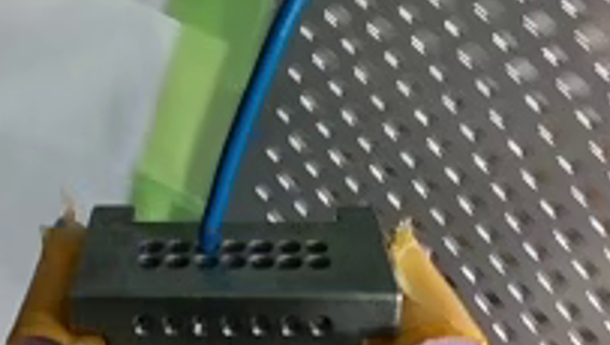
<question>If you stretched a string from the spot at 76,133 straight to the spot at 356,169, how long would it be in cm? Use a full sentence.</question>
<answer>The distance of the spot at 76,133 from the spot at 356,169 is about 15.2 centimeters.</answer>
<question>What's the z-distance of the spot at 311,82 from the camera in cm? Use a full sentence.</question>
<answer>In camera coordinates, the spot at 311,82 has a depth of 40.4 centimeters.</answer>
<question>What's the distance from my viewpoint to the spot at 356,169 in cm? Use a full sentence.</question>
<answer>As far as I can tell, the spot at 356,169 is 40.7 centimeters from the camera.</answer>
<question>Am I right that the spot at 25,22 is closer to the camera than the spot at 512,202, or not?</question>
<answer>no</answer>
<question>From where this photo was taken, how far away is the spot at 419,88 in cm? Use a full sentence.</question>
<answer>The range from the camera to the spot at 419,88 is 38.9 centimeters.</answer>
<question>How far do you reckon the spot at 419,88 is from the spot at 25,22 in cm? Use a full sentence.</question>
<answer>The vector from the spot at 419,88 to the spot at 25,22 has a length of 20.7 centimeters.</answer>
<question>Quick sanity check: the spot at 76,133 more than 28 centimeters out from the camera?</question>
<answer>yes</answer>
